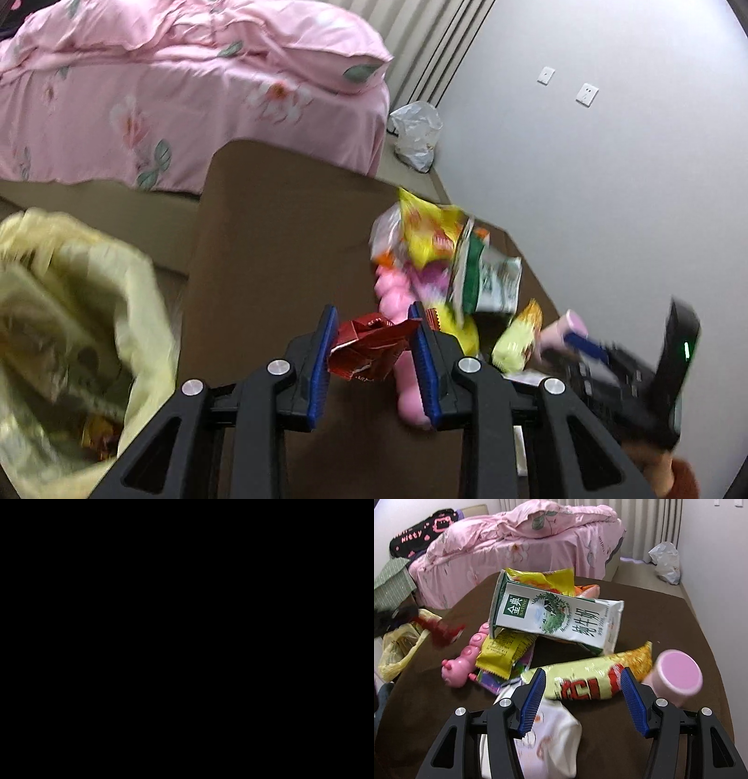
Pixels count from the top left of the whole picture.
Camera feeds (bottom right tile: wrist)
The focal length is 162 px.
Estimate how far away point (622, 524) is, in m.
1.273
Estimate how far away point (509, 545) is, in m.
0.448
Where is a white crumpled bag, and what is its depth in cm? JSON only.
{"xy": [551, 737], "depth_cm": 10.9}
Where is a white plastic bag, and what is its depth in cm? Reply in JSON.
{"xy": [666, 562], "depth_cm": 140.1}
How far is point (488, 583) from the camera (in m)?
0.362
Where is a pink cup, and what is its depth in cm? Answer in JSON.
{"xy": [677, 675], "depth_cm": 12.0}
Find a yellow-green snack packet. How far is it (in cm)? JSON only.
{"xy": [595, 677], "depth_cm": 15.7}
